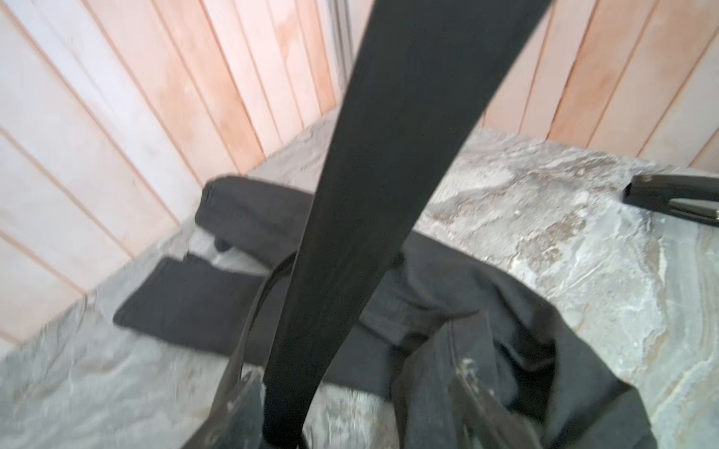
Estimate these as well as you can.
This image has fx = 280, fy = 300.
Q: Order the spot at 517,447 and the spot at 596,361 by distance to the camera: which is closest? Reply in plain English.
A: The spot at 517,447 is closer.
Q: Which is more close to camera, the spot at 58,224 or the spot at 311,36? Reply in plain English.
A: the spot at 58,224
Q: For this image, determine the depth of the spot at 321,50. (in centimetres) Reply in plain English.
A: Depth: 58 cm.
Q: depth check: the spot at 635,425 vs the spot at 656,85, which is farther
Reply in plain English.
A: The spot at 656,85, I'd say.
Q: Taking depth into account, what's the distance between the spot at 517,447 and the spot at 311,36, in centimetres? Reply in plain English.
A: Best guess: 65 cm.
